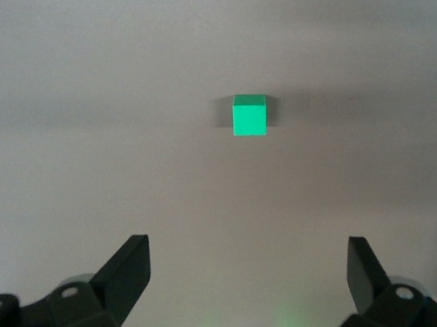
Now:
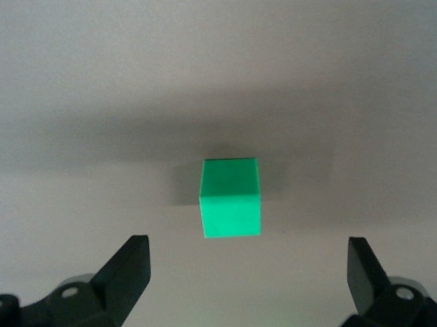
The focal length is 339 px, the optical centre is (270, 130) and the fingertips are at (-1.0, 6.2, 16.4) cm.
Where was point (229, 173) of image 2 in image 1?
[250, 97]
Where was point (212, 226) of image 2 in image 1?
[239, 127]
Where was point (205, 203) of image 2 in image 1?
[237, 108]
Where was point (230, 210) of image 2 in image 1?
[250, 114]
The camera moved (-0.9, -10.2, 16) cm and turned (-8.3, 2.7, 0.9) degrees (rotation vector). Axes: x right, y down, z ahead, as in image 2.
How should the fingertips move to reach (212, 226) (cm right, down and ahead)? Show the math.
In image 1: (239, 127)
Lens distortion: small
With the camera's turn undone = (239, 127) rotated by (8.3, -2.7, -0.9) degrees = (222, 78)
Disparity in y = 78 - 226 = -148 px
Pixels from centre = 78 - 130 = -52 px
Depth = (focal length * move down - pixels from centre * move ahead) / disparity = (339 * (-10.2) - (-52) * 16) / (-148) = (-3457.8 - (-832)) / (-148) = -2625.8 / (-148) = 17.7 cm
Right of the camera = (x - centre x) * depth / focal length = (212 - 270) * 17.7 / 339 = -3.0 cm
Down from the camera = (y - centre y) * depth / focal length = (226 - 130) * 17.7 / 339 = 5.0 cm
From the fingertips = (right, down, depth) - fingertips = (-3.0, 5.0, 17.7) - (-1.0, 6.2, 16.4) = (-2.0, -1.2, 1.3) cm
Between the fingers? maybe
